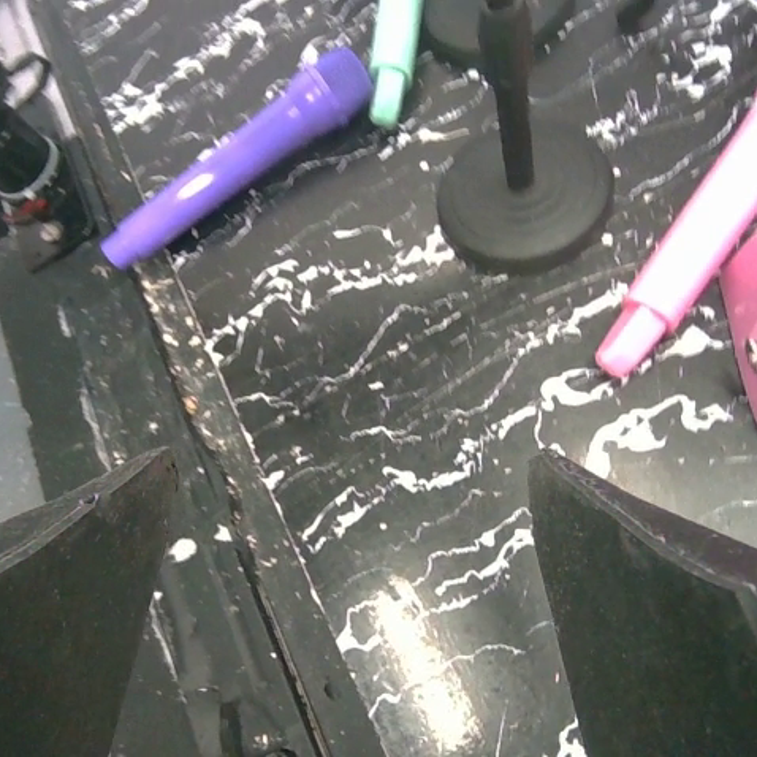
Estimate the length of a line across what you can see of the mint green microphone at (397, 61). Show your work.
Real size ≈ 3.3 cm
Opposite edges: (370, 58), (415, 64)
Size in the image = sqrt((415 - 370)^2 + (64 - 58)^2) = 45 px
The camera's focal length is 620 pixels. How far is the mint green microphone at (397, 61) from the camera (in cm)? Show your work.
Depth = focal length * real size / size in the image = 620 * 3.3 / 45 = 45.5 cm
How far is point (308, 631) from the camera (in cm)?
35.5
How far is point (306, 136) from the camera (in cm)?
45.1
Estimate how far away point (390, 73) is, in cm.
43.6
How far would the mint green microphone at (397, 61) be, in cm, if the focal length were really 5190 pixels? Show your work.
Depth = focal length * real size / size in the image = 5190 * 3.3 / 45 = 380.6 cm
